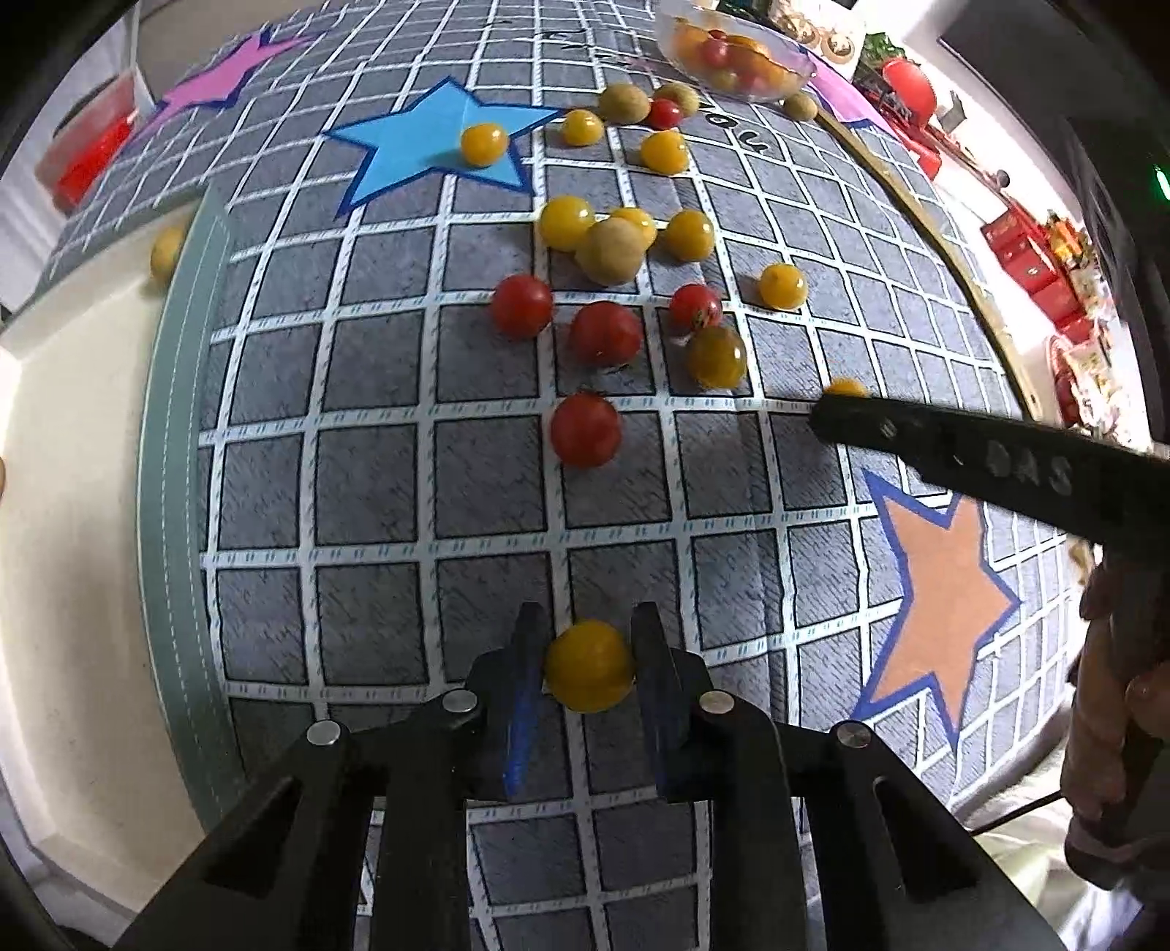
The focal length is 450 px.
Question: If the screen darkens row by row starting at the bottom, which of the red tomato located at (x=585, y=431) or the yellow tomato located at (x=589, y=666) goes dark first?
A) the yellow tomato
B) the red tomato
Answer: A)

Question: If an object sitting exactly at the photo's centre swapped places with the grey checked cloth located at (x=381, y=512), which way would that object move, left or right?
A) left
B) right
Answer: A)

